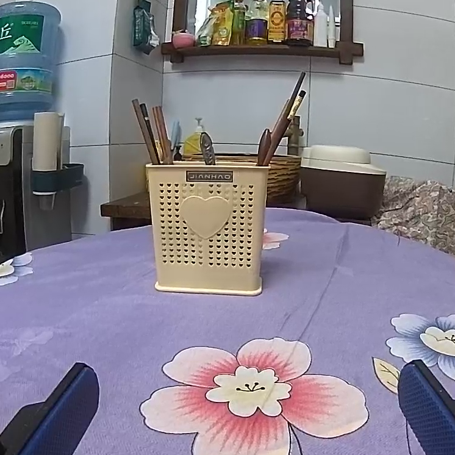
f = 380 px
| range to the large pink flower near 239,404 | 0.263 metres |
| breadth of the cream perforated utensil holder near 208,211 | 0.130 metres |
